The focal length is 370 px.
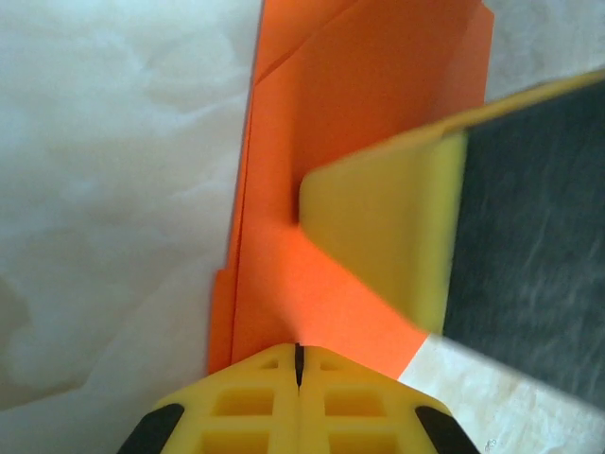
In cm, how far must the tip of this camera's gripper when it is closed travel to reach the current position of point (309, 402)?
2.9

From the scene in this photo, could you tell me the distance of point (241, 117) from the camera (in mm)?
80

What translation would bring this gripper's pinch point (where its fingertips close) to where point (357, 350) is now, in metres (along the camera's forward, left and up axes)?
(0.018, -0.018, -0.002)

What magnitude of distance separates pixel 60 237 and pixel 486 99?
0.473ft

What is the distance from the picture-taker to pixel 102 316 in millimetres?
68

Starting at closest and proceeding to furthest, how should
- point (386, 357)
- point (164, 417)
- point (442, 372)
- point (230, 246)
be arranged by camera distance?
1. point (164, 417)
2. point (230, 246)
3. point (386, 357)
4. point (442, 372)

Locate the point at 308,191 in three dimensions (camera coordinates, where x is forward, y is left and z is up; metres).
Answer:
(0.084, -0.003, 0.009)

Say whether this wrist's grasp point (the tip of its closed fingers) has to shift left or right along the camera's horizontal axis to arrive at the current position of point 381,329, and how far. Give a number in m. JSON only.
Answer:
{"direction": "right", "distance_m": 0.026}

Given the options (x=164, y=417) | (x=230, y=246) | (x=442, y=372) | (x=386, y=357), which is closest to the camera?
(x=164, y=417)

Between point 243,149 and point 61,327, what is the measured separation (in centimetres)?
4.9

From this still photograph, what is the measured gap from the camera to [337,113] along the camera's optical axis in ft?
0.32

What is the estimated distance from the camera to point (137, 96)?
0.07 meters

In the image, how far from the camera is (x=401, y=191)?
62mm

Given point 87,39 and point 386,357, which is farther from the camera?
point 386,357

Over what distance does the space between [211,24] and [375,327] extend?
9.2 centimetres

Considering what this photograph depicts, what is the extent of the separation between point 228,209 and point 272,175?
0.01 meters

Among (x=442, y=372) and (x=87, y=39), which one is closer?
(x=87, y=39)

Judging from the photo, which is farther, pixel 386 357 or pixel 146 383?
pixel 386 357

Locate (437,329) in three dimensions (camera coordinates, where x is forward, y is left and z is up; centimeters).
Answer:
(6.5, -2.5, -1.7)

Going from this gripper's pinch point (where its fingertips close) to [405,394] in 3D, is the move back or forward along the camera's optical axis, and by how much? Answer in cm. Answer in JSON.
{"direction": "back", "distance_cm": 2.6}

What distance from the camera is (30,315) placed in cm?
6.2

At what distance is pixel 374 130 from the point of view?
0.345ft

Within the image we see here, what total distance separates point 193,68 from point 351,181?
0.04 metres

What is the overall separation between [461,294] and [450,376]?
10.3cm

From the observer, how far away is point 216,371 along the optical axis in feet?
0.27

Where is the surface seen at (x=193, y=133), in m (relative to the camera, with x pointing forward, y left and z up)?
(0.074, 0.021, 0.019)

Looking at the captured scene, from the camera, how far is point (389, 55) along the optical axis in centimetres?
10.6
